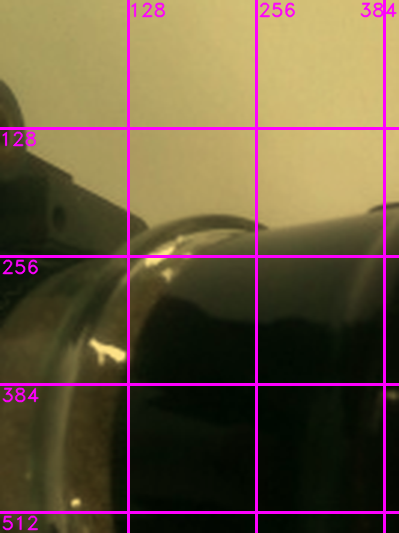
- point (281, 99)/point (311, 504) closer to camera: point (311, 504)
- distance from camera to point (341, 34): 23.5 cm
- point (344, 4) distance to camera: 23.7 cm
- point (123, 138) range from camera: 16.0 cm
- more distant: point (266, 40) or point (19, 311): point (266, 40)
